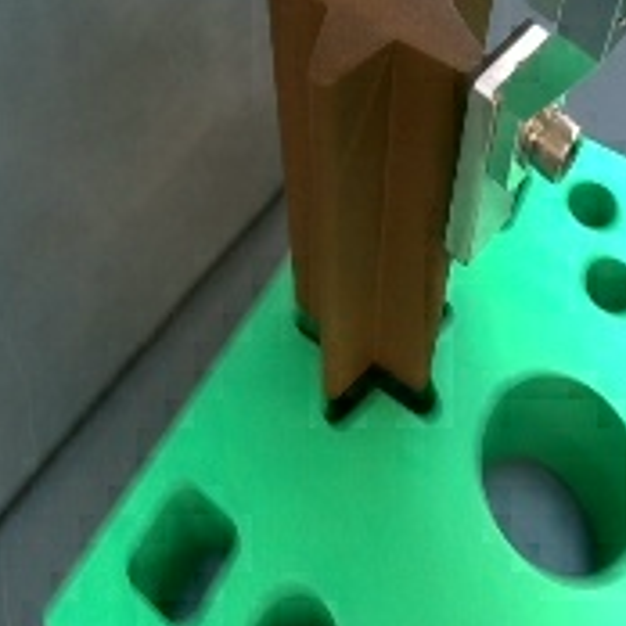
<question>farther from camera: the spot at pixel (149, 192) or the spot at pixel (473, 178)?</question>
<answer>the spot at pixel (149, 192)</answer>
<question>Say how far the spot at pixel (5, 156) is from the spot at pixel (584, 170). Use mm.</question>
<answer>approximately 240 mm</answer>
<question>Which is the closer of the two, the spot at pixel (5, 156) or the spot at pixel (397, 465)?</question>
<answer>the spot at pixel (397, 465)</answer>
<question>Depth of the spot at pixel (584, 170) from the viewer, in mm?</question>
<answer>approximately 233 mm</answer>
